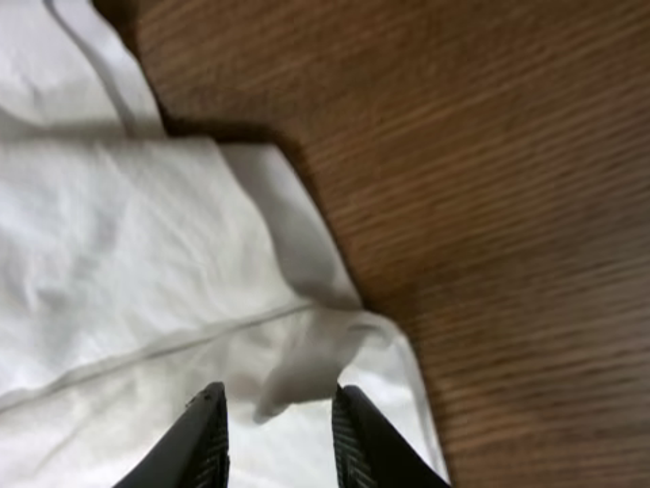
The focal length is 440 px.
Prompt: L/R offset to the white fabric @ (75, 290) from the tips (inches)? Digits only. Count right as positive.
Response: -2.7

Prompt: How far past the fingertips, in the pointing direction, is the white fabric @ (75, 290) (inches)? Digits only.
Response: 1.9

